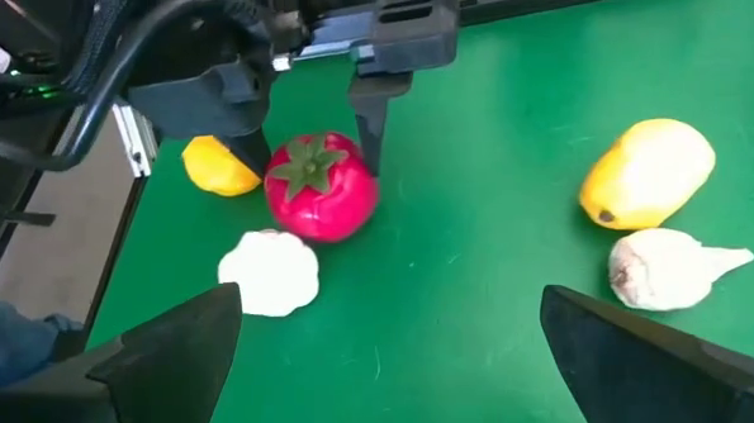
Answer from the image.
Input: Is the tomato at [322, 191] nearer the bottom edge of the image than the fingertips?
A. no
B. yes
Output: A
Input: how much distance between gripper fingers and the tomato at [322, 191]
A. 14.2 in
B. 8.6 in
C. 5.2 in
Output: C
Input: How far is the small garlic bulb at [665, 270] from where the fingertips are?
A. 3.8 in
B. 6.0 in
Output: B
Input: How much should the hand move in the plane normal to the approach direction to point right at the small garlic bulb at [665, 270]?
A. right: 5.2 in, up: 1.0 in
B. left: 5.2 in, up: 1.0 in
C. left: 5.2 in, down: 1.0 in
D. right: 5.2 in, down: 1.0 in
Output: D
